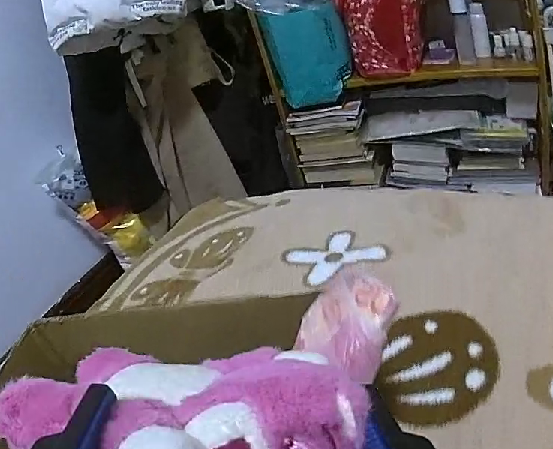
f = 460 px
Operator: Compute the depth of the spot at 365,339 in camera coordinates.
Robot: ~19.7 cm
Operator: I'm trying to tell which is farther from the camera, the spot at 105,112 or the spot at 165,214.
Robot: the spot at 165,214
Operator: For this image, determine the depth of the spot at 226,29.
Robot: ~124.9 cm
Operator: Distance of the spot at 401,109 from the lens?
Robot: ~116.2 cm
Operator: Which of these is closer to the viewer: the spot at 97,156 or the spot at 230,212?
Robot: the spot at 230,212
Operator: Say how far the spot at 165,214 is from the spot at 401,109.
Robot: ~70.2 cm
